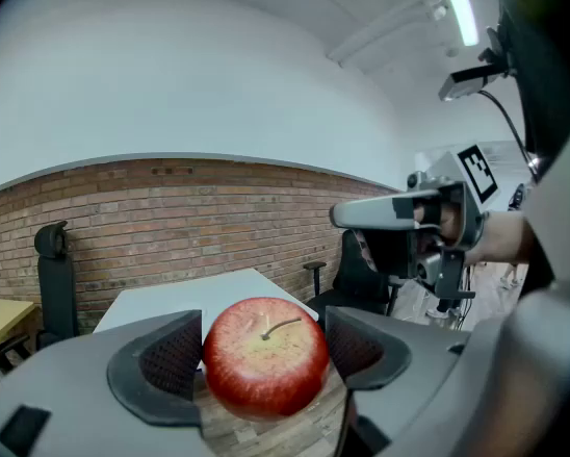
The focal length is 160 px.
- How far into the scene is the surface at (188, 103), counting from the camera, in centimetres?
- 58.5 centimetres.
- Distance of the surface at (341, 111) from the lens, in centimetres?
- 124.1 centimetres.
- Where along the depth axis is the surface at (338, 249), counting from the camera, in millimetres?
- 1511 millimetres.
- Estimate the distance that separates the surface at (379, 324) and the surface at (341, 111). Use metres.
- 1.684 metres.
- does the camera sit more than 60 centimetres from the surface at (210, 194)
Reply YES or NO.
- YES.
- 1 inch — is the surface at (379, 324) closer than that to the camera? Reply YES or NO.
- NO.
